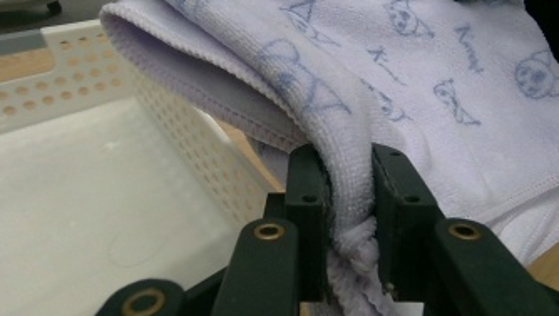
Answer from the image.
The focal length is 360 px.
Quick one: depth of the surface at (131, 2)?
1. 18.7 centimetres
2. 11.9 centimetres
2.
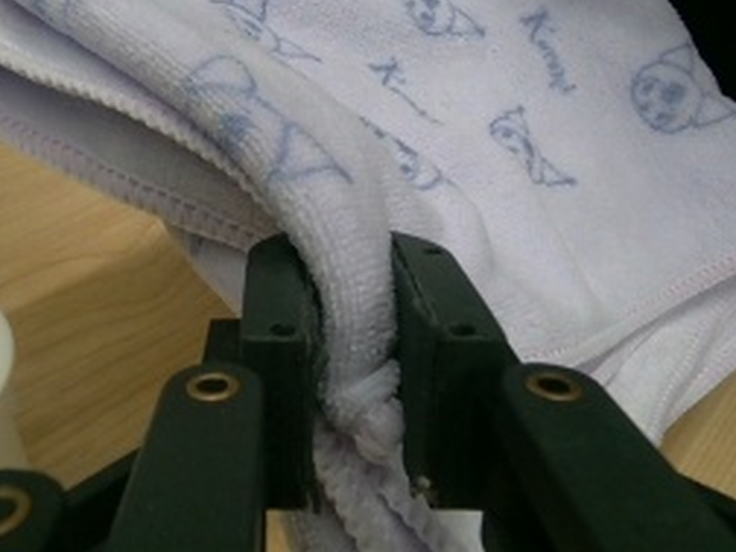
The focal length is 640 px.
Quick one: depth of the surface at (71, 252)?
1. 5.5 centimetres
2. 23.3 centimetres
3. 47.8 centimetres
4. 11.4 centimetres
2.
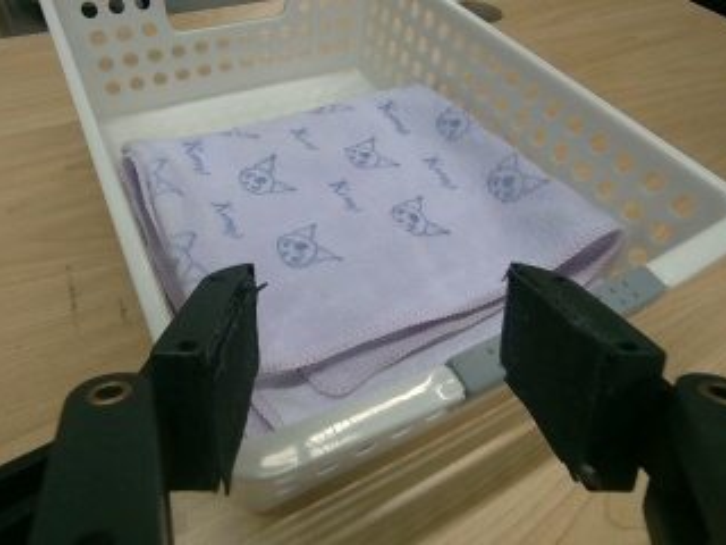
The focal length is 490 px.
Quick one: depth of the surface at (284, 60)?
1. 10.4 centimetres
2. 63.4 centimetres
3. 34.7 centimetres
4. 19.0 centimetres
3.
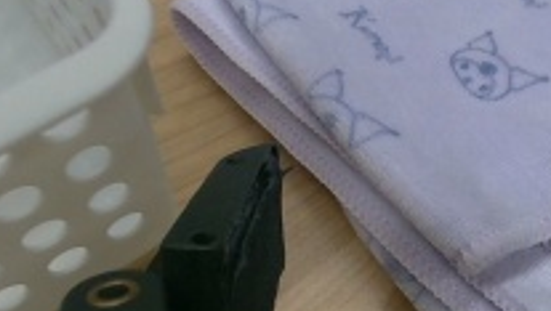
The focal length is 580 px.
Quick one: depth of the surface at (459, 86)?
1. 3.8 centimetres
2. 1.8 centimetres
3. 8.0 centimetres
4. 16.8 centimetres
4.
